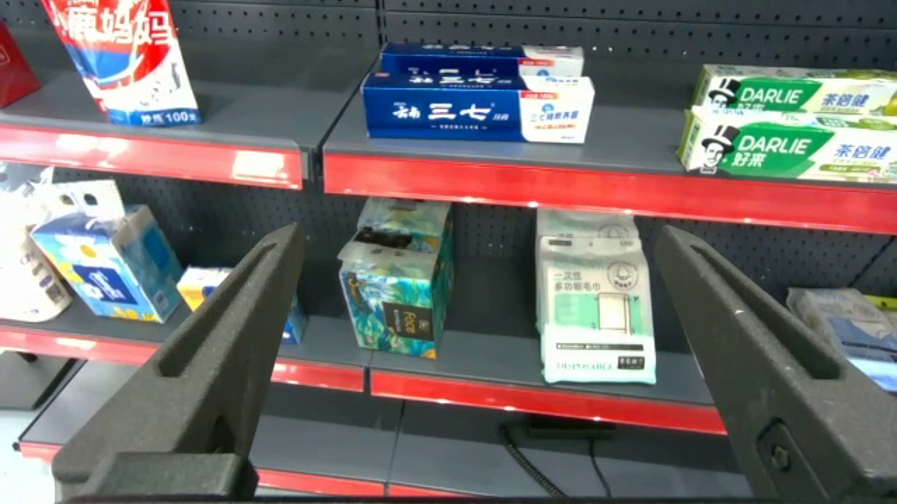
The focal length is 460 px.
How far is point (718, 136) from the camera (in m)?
0.420
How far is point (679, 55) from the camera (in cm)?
63.1
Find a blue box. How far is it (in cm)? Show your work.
Location: (114, 258)
Opposite edges: (86, 214), (145, 319)
Size in pixels = √((145 − 86)² + (319 − 214)²) = 120 px
Physical size ≈ 19.2 cm
Distance from the camera = focal length × physical size ÷ size in pixels = 460 × 19.2 ÷ 120 = 73.6 cm
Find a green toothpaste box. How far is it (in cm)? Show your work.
Location: (739, 142)
Opposite edges: (787, 178), (790, 113)
Size in pixels = √((790 − 787)² + (178 − 113)²) = 65 px
Physical size ≈ 5.9 cm
Distance from the camera = focal length × physical size ÷ size in pixels = 460 × 5.9 ÷ 65 = 41.8 cm
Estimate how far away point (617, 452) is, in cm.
100.8
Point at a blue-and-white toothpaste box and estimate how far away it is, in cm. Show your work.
Location: (409, 58)
Opposite edges: (381, 58), (582, 62)
Size in pixels = √((582 − 381)² + (62 − 58)²) = 201 px
Physical size ≈ 22.5 cm
Distance from the camera = focal length × physical size ÷ size in pixels = 460 × 22.5 ÷ 201 = 51.5 cm
